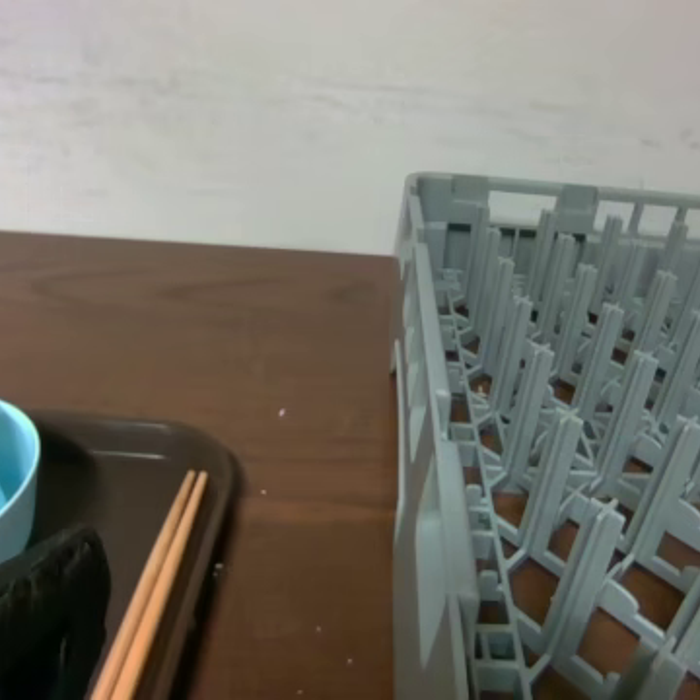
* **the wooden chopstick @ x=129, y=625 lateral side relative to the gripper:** Left
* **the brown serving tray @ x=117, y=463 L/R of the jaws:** Left
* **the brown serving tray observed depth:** 34.1 cm
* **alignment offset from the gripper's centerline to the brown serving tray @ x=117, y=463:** Left 15.4 cm and down 12.8 cm
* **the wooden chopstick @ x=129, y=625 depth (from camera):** 25.1 cm
